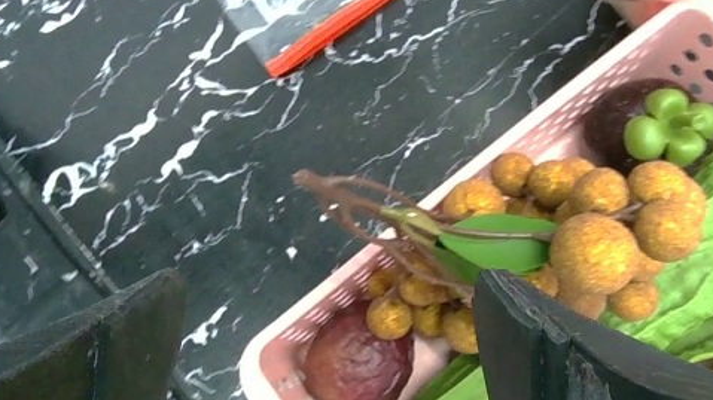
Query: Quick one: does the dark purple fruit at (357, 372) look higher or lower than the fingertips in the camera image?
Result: lower
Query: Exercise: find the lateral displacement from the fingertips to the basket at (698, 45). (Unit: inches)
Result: right: 7.3
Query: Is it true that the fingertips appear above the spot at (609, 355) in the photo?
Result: yes
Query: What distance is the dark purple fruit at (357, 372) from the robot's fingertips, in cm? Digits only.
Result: 14.9
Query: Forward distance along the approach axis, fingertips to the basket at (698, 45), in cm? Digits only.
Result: 17.3
